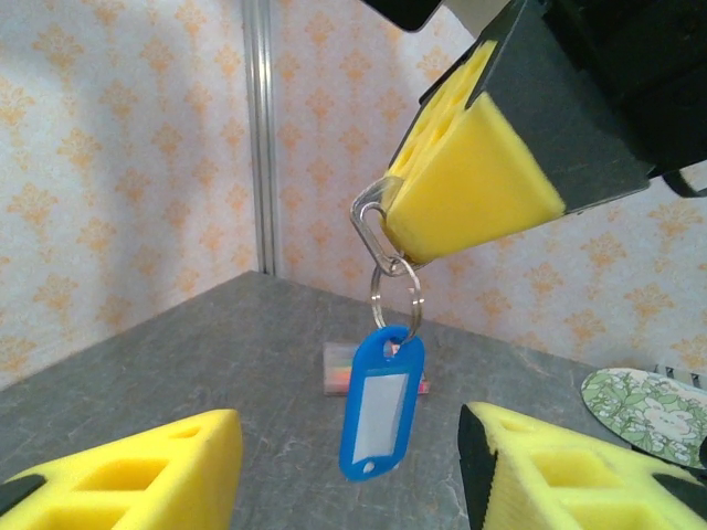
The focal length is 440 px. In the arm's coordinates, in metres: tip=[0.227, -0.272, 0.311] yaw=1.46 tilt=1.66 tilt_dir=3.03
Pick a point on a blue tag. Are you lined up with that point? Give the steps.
Blue tag: at (381, 403)
Spot straight below the gripper: below the picture
Offset right in the picture ~ 0.007 m
Offset up in the picture ~ 0.015 m
Picture right, in the arm's axes = (cos(yaw), sin(yaw)) = (cos(1.46), sin(1.46)) = (0.111, 0.994)
Picture up, in the arm's axes = (-sin(yaw), cos(yaw)) = (-0.994, 0.111)
Move = offset right * picture right + offset up * picture up = 0.007 * (0.111, 0.994) + 0.015 * (-0.994, 0.111) = (-0.014, 0.009) m
New position = tip + move = (0.227, -0.272) + (-0.014, 0.009) = (0.213, -0.263) m
Length of the move = sqrt((-0.014)**2 + 0.009**2) = 0.017 m
Lined up (within 0.02 m)? 0.017 < 0.02, so yes
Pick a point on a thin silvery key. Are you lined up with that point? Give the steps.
Thin silvery key: at (362, 224)
Spot straight below the gripper: below the picture
Offset right in the picture ~ 0.002 m
Offset up in the picture ~ 0.031 m
Picture right, in the arm's axes = (cos(yaw), sin(yaw)) = (cos(1.46), sin(1.46)) = (0.111, 0.994)
Picture up, in the arm's axes = (-sin(yaw), cos(yaw)) = (-0.994, 0.111)
Move = offset right * picture right + offset up * picture up = 0.002 * (0.111, 0.994) + 0.031 * (-0.994, 0.111) = (-0.031, 0.005) m
New position = tip + move = (0.227, -0.272) + (-0.031, 0.005) = (0.196, -0.267) m
Length of the move = sqrt((-0.031)**2 + 0.005**2) = 0.031 m
Lined up (within 0.02 m)? 0.031 >= 0.02, so no
